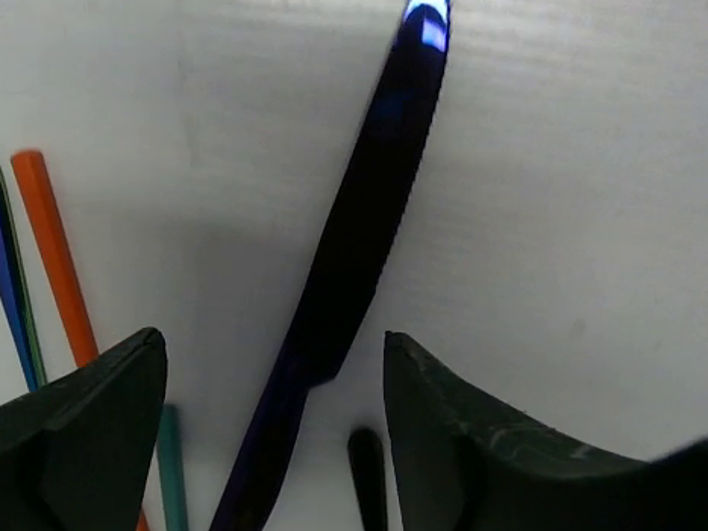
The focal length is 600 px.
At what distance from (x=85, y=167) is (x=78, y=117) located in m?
0.01

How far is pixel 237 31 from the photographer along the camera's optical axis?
0.15m

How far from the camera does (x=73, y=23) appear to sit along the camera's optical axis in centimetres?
14.6

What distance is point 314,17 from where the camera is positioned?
14.6 centimetres

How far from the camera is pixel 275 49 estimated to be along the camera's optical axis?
148mm

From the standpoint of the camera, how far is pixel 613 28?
147 mm

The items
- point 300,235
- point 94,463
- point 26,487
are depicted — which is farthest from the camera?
point 300,235

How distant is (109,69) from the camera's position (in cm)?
15.0

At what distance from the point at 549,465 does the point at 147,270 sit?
0.433 feet

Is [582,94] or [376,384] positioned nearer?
[582,94]

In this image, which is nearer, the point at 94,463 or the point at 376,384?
the point at 94,463

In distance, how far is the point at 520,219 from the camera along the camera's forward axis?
16.4 cm

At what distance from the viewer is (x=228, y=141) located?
0.513 feet

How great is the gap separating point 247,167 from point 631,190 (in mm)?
100

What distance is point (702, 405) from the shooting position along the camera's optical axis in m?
0.18

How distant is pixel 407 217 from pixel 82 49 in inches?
3.77

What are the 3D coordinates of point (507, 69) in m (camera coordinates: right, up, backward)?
(0.037, 0.048, -0.150)

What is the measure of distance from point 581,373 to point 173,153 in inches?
5.21

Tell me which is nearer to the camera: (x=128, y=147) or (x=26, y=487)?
(x=26, y=487)

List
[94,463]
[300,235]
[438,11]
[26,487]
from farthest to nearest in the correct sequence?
[300,235]
[438,11]
[94,463]
[26,487]

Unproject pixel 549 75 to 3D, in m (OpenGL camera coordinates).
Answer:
(0.047, 0.046, -0.151)

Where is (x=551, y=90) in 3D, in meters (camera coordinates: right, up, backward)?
(0.048, 0.043, -0.152)
